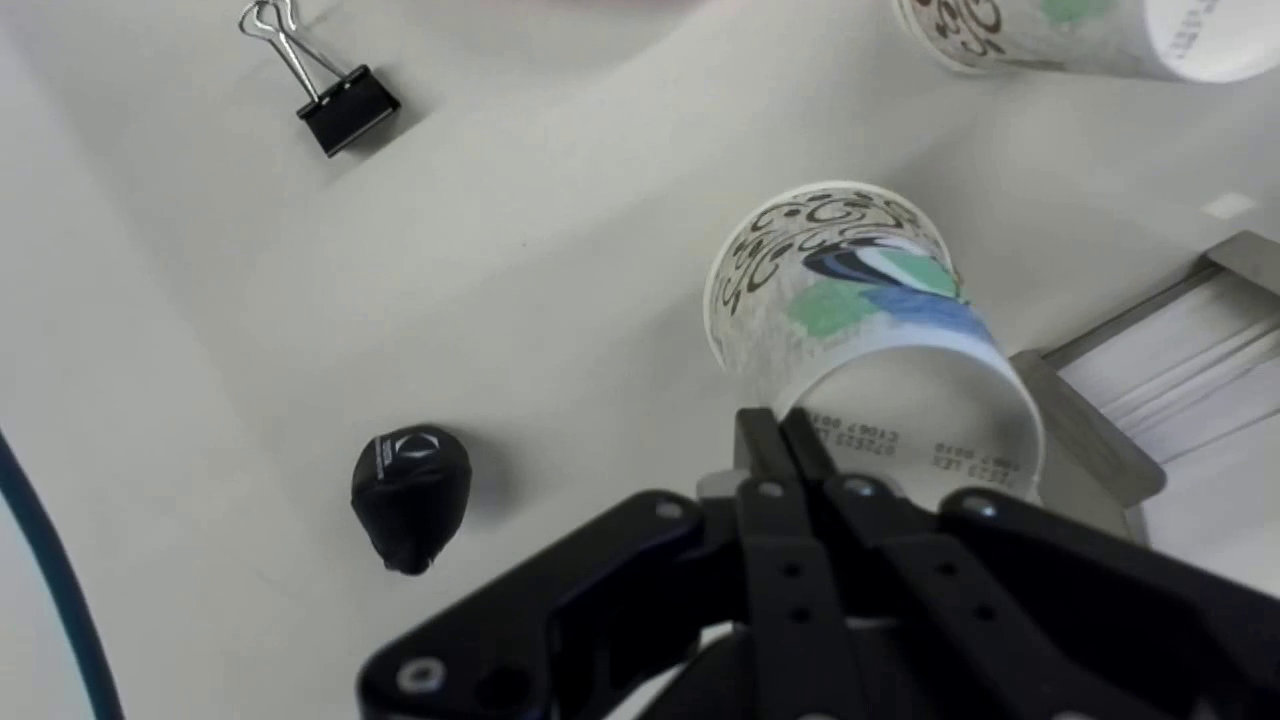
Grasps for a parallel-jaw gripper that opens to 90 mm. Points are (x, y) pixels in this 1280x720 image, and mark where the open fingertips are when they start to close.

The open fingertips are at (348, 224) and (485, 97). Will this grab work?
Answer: No

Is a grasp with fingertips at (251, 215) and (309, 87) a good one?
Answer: No

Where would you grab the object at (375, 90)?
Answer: [[299, 43], [389, 151]]

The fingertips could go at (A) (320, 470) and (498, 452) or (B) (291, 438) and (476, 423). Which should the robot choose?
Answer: A

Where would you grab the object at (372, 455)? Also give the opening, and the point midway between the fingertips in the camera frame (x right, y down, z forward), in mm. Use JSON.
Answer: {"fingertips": [[330, 475], [489, 501]], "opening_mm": 75, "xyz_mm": [-113, 60, 356]}

